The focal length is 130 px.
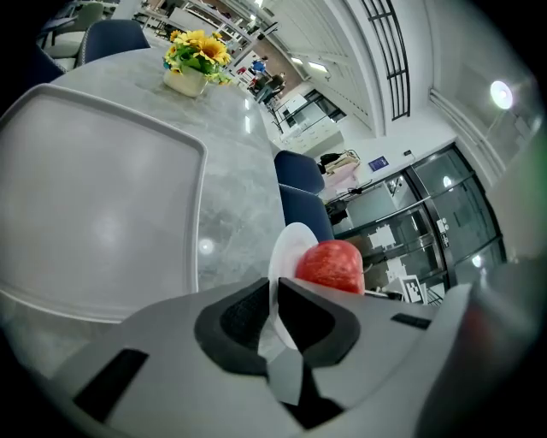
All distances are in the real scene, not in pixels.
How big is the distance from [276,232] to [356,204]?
11.831ft

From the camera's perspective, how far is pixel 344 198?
9.584 feet

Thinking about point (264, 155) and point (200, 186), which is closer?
point (200, 186)

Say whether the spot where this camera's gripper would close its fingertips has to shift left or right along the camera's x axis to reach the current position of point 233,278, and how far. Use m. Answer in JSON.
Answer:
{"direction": "left", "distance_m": 0.067}

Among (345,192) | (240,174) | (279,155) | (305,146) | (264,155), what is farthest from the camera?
(305,146)

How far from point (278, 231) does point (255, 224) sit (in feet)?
0.246

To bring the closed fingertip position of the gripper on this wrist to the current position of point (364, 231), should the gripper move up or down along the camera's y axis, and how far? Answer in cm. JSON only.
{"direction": "down", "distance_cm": 23.6}

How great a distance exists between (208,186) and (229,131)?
0.725 ft

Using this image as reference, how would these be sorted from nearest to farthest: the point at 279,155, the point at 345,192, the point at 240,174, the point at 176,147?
the point at 176,147 → the point at 240,174 → the point at 279,155 → the point at 345,192

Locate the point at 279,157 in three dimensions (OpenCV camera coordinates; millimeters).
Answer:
(41, -413, 803)

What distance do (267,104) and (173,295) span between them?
7.765 m

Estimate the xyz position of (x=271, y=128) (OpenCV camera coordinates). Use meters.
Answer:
(-0.083, -3.255, 4.032)

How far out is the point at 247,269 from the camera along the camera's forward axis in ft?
0.663

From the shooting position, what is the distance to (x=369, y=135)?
279.1 centimetres

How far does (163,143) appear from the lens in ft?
0.458

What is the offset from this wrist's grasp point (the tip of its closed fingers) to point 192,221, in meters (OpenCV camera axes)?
(-0.108, -0.051, 0.034)

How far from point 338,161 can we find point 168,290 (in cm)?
353.2

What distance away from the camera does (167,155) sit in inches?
5.60

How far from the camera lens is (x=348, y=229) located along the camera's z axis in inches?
126.33

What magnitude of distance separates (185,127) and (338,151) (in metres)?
4.208

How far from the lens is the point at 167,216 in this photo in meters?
0.124

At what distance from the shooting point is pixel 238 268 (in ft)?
0.625

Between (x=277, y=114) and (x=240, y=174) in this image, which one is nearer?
(x=240, y=174)

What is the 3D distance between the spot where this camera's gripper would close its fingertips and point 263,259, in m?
0.134

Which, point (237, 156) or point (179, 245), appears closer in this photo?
point (179, 245)

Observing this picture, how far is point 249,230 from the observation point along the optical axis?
24.1 cm

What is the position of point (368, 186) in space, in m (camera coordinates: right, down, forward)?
(2.491, -0.872, 2.886)
